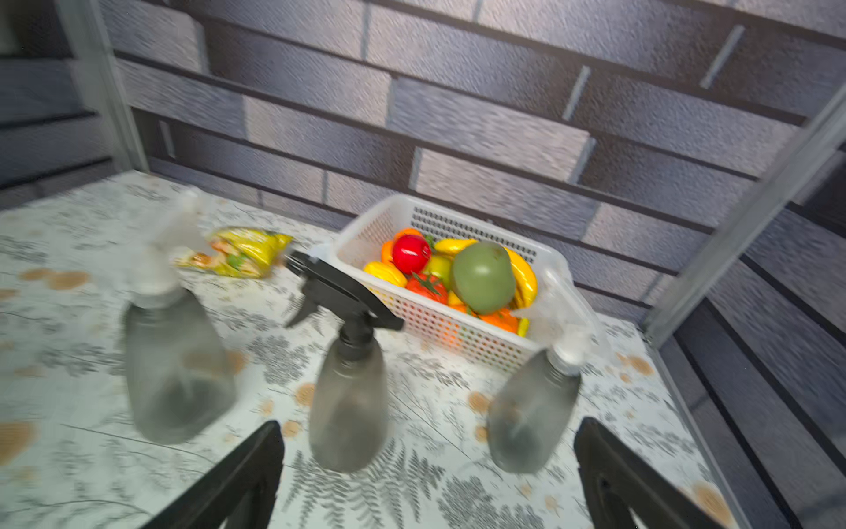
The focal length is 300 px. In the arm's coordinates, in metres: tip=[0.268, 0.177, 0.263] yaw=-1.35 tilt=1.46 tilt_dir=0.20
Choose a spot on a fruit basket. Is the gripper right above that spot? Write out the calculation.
Fruit basket: at (457, 329)
Spot straight below the gripper: below the picture
Error right in the picture ≈ 0.073 m
Error up in the picture ≈ 0.236 m
Picture right, in the arm's axes = (cos(yaw), sin(yaw)) = (cos(-1.35), sin(-1.35)) = (0.219, -0.976)
Picture up, in the arm's axes = (-sin(yaw), cos(yaw)) = (0.976, 0.219)
Move = error right × picture right + error up × picture up = 0.073 × (0.219, -0.976) + 0.236 × (0.976, 0.219) = (0.246, -0.020) m
New position = tip + move = (0.268, 0.177) + (0.246, -0.020) = (0.514, 0.157) m
Distance to move = √(0.246² + (-0.020)²) = 0.247 m
Lined up (within 0.02 m)? 0.247 ≥ 0.02, so no
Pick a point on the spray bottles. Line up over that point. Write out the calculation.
Spray bottles: at (349, 402)
Spot straight below the gripper: below the picture
Error right in the picture ≈ -0.040 m
Error up in the picture ≈ 0.097 m
Picture right, in the arm's axes = (cos(yaw), sin(yaw)) = (cos(-1.35), sin(-1.35)) = (0.219, -0.976)
Picture up, in the arm's axes = (-sin(yaw), cos(yaw)) = (0.976, 0.219)
Move = error right × picture right + error up × picture up = -0.040 × (0.219, -0.976) + 0.097 × (0.976, 0.219) = (0.086, 0.060) m
New position = tip + move = (0.268, 0.177) + (0.086, 0.060) = (0.354, 0.237) m
Distance to move = √(0.086² + 0.060²) = 0.105 m
Already lined up (within 0.02 m)? 0.105 ≥ 0.02, so no
